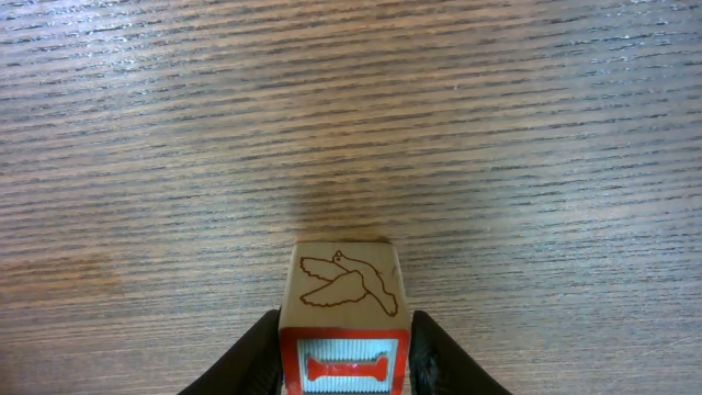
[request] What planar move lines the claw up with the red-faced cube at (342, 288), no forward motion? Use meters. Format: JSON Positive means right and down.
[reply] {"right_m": -0.001, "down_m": -0.015}
